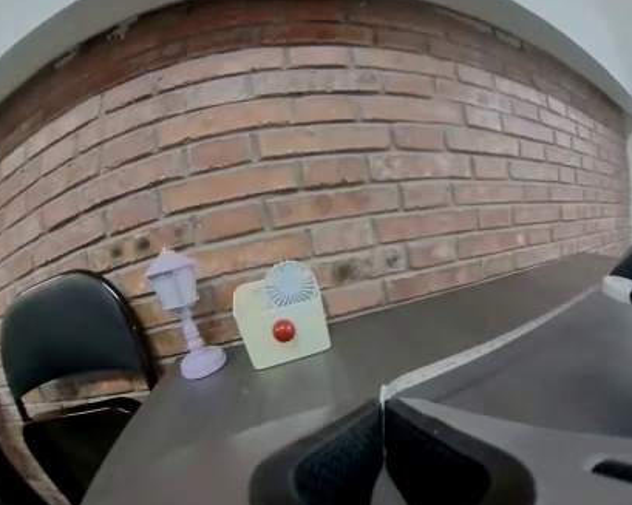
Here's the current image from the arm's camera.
Query: I'm trying to tell which is farther from the camera, the brick wall seen at x=400, y=159 or the small lavender lamp seen at x=180, y=309.
Result: the brick wall
Query: I'm trying to tell which is farther from the camera, the spot at x=300, y=82 or the spot at x=434, y=346.
Result: the spot at x=300, y=82
Query: I'm trying to tell which is farther from the camera, the spot at x=499, y=283 or the spot at x=275, y=406.
Result: the spot at x=499, y=283
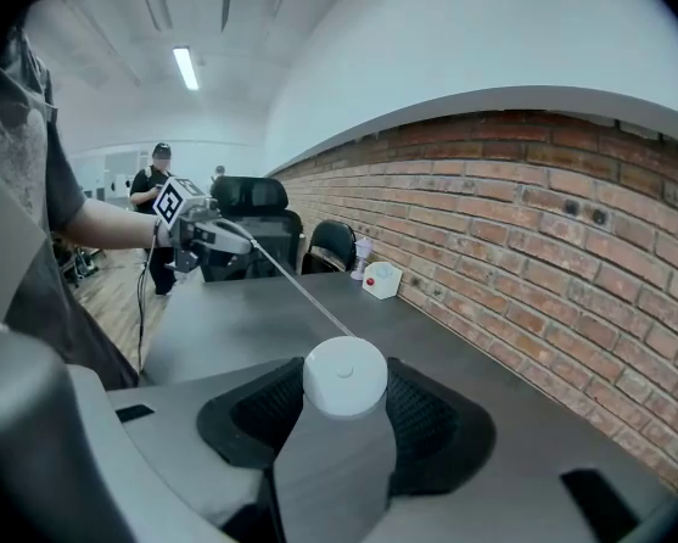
Query: I'm trying to tell which is farther from the camera, the thin white tape seen at x=293, y=285 or the spot at x=259, y=307.
Result: the thin white tape seen at x=293, y=285
Query: I'm trying to tell which is farther from the camera, the round white tape measure seen at x=345, y=375 or the spot at x=500, y=146.
Result: the spot at x=500, y=146
Query: I'm trying to tell which is farther from the camera, the spot at x=328, y=266 or the spot at x=308, y=342.
Result: the spot at x=328, y=266
